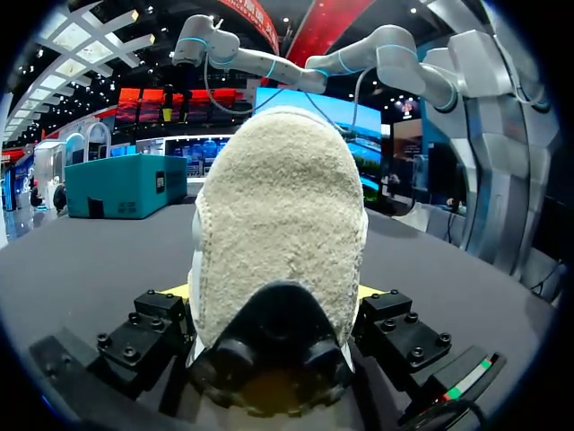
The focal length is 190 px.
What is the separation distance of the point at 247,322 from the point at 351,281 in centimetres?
3.7

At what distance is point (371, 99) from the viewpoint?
171.03 inches

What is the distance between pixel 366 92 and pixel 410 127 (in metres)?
1.800

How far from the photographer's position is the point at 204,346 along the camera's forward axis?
5.7 cm

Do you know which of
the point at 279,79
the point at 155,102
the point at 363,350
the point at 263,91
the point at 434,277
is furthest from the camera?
the point at 155,102

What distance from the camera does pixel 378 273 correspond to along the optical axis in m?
0.189

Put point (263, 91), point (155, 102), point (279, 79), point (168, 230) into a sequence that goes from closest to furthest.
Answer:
point (168, 230) → point (279, 79) → point (263, 91) → point (155, 102)

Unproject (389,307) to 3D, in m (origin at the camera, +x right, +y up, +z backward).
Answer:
(0.046, -0.039, -0.064)

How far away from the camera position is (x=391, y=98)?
154.48 inches

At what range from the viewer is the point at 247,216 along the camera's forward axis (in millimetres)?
60

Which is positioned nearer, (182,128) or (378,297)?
(378,297)

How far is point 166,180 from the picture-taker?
1.469ft

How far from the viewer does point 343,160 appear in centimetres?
6.6

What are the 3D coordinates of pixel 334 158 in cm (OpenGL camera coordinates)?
(1.9, 2.0, -6.4)

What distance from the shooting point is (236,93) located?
4.357 metres

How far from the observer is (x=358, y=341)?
7.3 centimetres

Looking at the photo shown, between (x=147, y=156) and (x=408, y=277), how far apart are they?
505mm

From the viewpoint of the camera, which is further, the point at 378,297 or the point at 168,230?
the point at 168,230

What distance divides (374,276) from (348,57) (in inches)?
24.71

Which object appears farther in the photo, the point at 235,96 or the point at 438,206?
the point at 235,96

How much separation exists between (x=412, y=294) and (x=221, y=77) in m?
5.906

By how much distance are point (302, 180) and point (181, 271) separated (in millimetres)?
174

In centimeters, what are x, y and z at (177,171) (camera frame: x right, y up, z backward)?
(-33.4, 13.8, -53.2)
